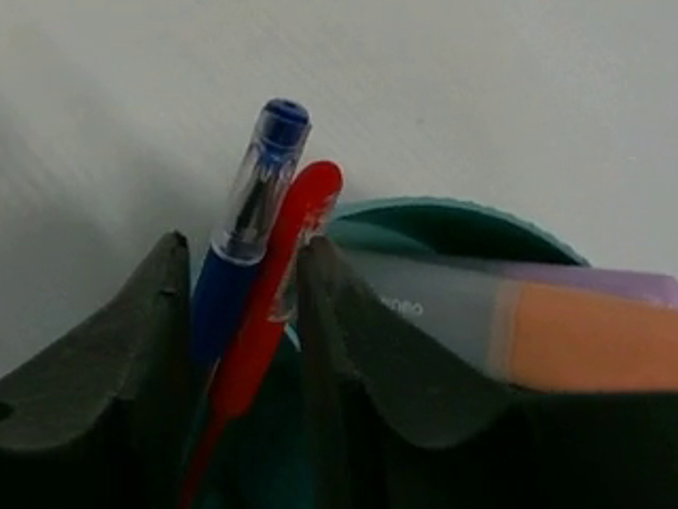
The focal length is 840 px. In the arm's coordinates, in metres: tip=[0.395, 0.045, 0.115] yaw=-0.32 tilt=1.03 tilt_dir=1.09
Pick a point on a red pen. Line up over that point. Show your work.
Red pen: at (314, 191)
Going straight down, the gripper lands at: (233, 254)
Offset right in the picture ≈ 0.015 m
Offset up in the picture ≈ 0.011 m
Picture right, in the arm's axes = (cos(yaw), sin(yaw)) = (cos(-0.32), sin(-0.32)) = (0.949, -0.315)
Picture up, in the arm's axes = (-sin(yaw), cos(yaw)) = (0.315, 0.949)
Move = offset right * picture right + offset up * picture up = 0.015 * (0.949, -0.315) + 0.011 * (0.315, 0.949) = (0.018, 0.006) m
Target = tip + move = (0.395, 0.045) + (0.018, 0.006) = (0.413, 0.051) m
Distance to move = sqrt(0.018^2 + 0.006^2) = 0.019 m
Lined up before the move (within 0.02 m)? 0.019 < 0.02, so yes
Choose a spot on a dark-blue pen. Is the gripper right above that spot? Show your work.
Dark-blue pen: at (272, 160)
Going straight down, the gripper lands at: (233, 254)
Offset right in the picture ≈ 0.003 m
Offset up in the picture ≈ 0.016 m
Picture right, in the arm's axes = (cos(yaw), sin(yaw)) = (cos(-0.32), sin(-0.32)) = (0.949, -0.315)
Picture up, in the arm's axes = (-sin(yaw), cos(yaw)) = (0.315, 0.949)
Move = offset right * picture right + offset up * picture up = 0.003 * (0.949, -0.315) + 0.016 * (0.315, 0.949) = (0.008, 0.014) m
Target = tip + move = (0.395, 0.045) + (0.008, 0.014) = (0.403, 0.059) m
Distance to move = sqrt(0.008^2 + 0.014^2) = 0.016 m
Lined up (within 0.02 m)? 0.016 < 0.02, so yes
